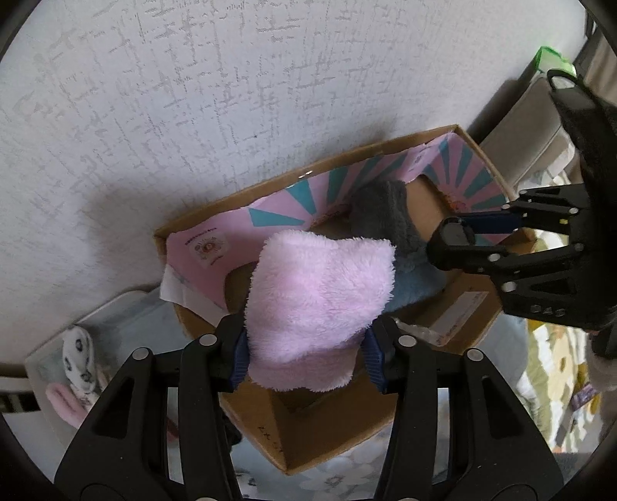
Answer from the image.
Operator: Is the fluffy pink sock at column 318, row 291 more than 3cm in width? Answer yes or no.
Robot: yes
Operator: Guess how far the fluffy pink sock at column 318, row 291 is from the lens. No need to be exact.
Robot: about 8cm
